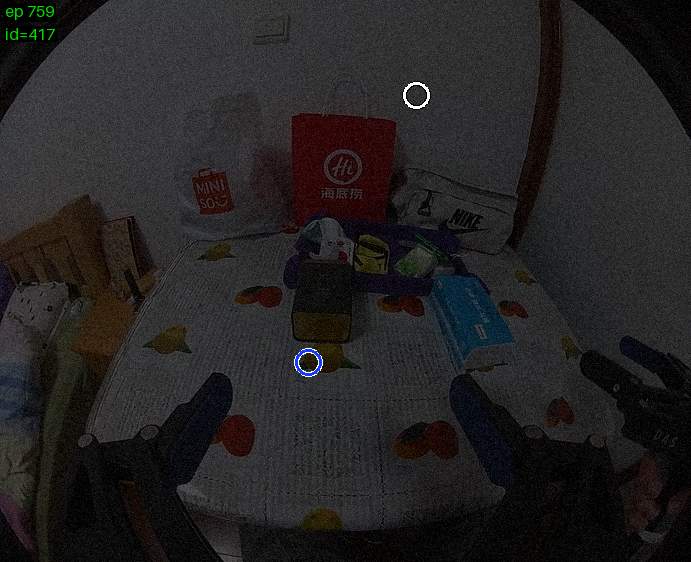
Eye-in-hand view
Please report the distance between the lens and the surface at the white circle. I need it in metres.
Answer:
0.513
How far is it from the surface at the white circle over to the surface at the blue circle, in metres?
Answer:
0.680
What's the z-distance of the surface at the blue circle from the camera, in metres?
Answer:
0.353
